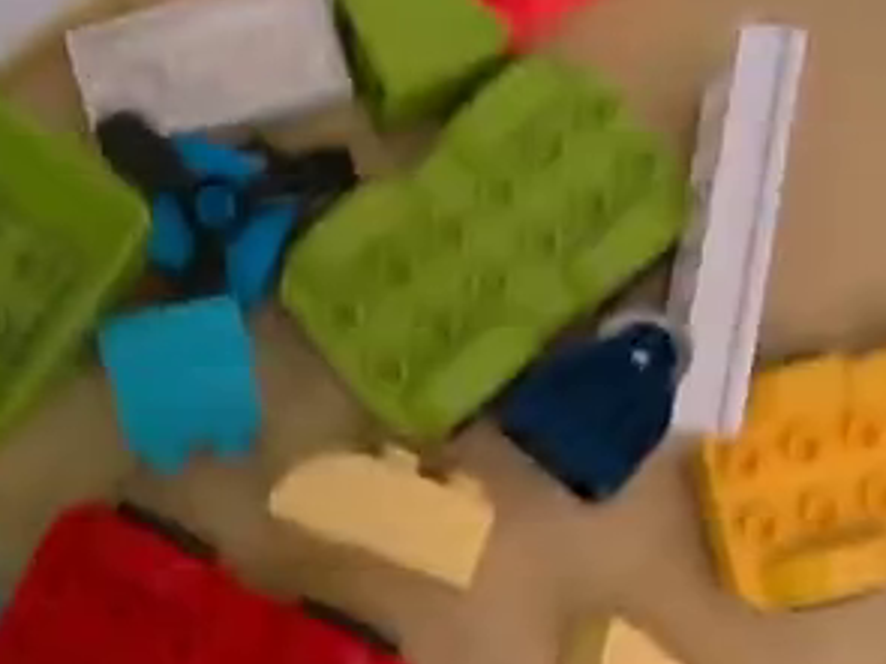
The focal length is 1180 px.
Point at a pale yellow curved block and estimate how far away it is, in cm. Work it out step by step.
Position in the image: (373, 506)
Endpoints: (293, 469), (488, 540)
Apparent size = √((488 - 293)² + (540 - 469)²) = 208 px
Real size ≈ 4.6 cm
Depth = focal length · real size / apparent size = 1180 · 4.6 / 208 = 26.1 cm
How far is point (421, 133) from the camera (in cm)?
29.4
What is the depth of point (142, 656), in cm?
26.0
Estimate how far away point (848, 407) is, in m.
0.284
